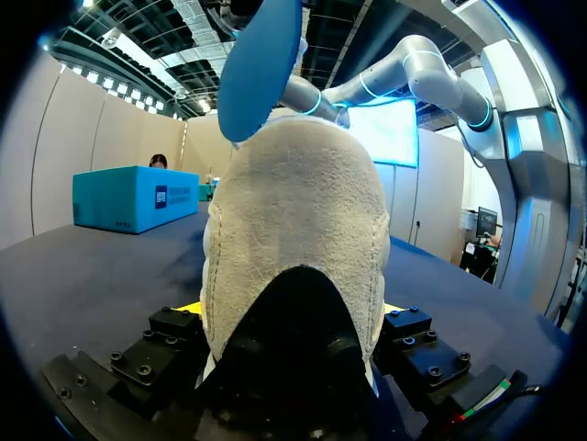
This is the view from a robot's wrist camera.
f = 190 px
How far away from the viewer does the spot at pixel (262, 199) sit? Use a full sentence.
From the viewpoint of this photo, the spot at pixel (262, 199) is 6.7 centimetres away.
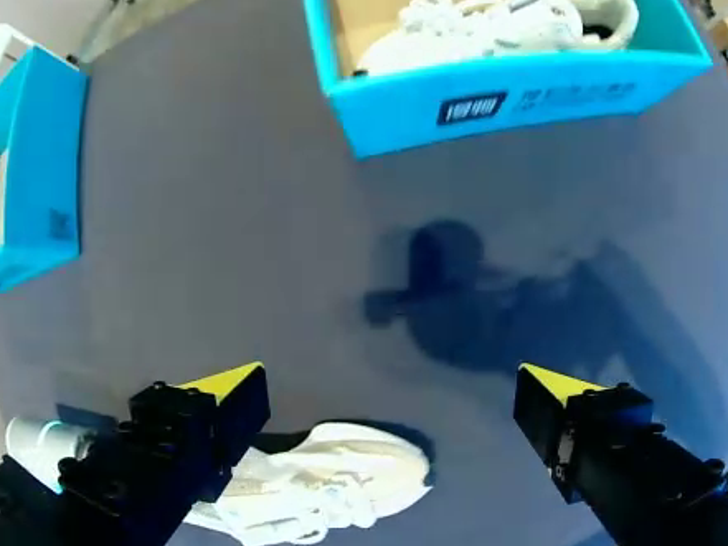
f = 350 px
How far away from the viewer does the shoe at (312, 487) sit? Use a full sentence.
From the viewpoint of this photo, the shoe at (312, 487) is 24.9 centimetres away.
